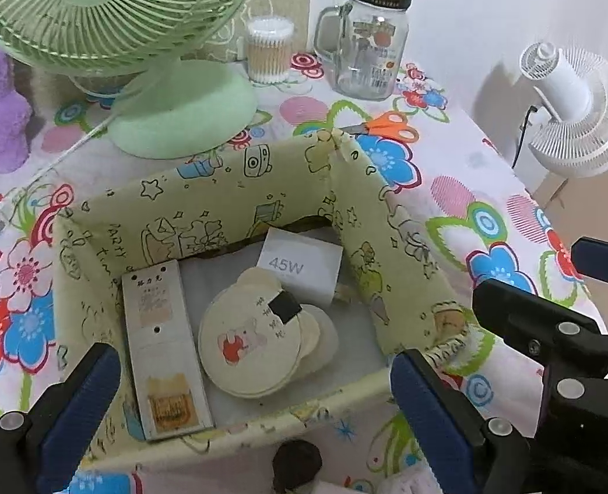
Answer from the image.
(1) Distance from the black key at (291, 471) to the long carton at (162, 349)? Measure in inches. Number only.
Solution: 4.6
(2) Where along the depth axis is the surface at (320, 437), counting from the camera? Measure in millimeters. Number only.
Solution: 217
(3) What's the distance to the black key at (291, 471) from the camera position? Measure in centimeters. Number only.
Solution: 19.9
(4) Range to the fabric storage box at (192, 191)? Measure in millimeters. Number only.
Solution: 207
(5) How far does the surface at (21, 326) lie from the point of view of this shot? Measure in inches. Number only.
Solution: 8.8
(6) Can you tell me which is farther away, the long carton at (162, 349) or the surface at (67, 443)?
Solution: long carton at (162, 349)
